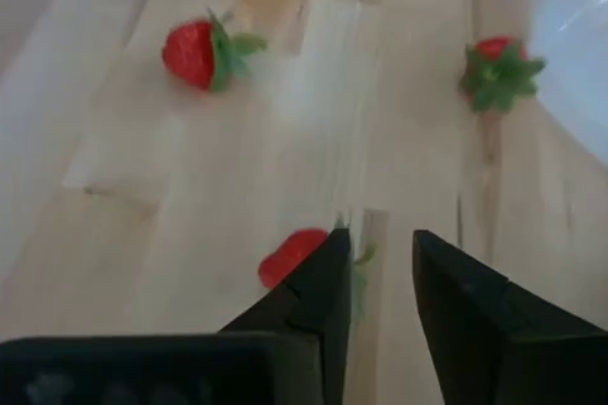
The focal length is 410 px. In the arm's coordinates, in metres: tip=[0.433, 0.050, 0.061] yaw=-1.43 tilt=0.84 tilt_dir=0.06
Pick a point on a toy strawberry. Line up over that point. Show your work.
Toy strawberry: pixel (204, 53)
Going straight down, the gripper lands at: (364, 297)
Gap right in the image: about -0.074 m
Gap up in the image: about 0.098 m
Image right, in the arm's axes = (cos(yaw), sin(yaw)) = (cos(-1.43), sin(-1.43)) = (0.140, -0.990)
Image up, in the arm's axes = (-sin(yaw), cos(yaw)) = (0.990, 0.140)
Move = gap right * image right + gap up * image up = -0.074 * (0.140, -0.990) + 0.098 * (0.990, 0.140) = (0.087, 0.087) m
New position = tip + move = (0.433, 0.050) + (0.087, 0.087) = (0.520, 0.137) m
Length of the move = sqrt(0.087^2 + 0.087^2) = 0.123 m
Lined up before moving (within 0.02 m)? 0.123 >= 0.02, so no
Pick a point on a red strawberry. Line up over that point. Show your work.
Red strawberry: pixel (292, 249)
Going straight down, the gripper lands at: (364, 297)
Gap right in the image: about -0.029 m
Gap up in the image: about 0.015 m
Image right, in the arm's axes = (cos(yaw), sin(yaw)) = (cos(-1.43), sin(-1.43)) = (0.140, -0.990)
Image up, in the arm's axes = (-sin(yaw), cos(yaw)) = (0.990, 0.140)
Move = gap right * image right + gap up * image up = -0.029 * (0.140, -0.990) + 0.015 * (0.990, 0.140) = (0.011, 0.031) m
New position = tip + move = (0.433, 0.050) + (0.011, 0.031) = (0.444, 0.081) m
Length of the move = sqrt(0.011^2 + 0.031^2) = 0.033 m
Lined up before moving (within 0.02 m)? 0.033 >= 0.02, so no
